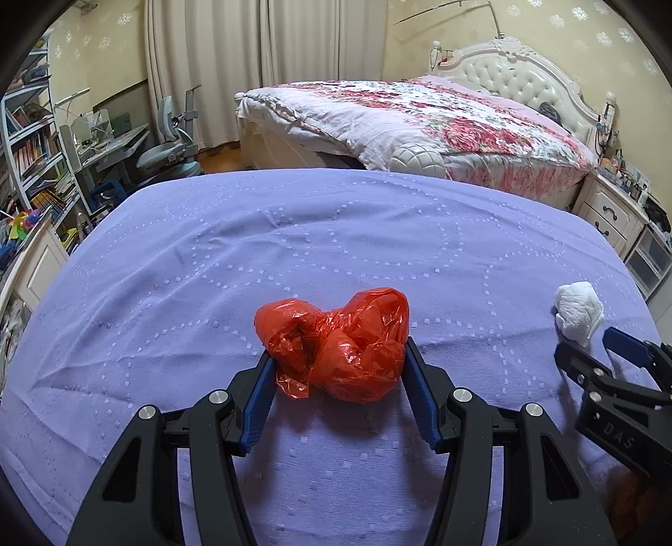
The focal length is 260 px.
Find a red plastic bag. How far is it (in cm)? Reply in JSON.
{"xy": [346, 351], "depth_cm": 9.2}
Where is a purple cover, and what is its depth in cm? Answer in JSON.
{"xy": [148, 313], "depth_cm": 15.0}
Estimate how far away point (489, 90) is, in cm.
141.9
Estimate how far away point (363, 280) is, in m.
0.173
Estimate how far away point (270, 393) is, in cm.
9.3
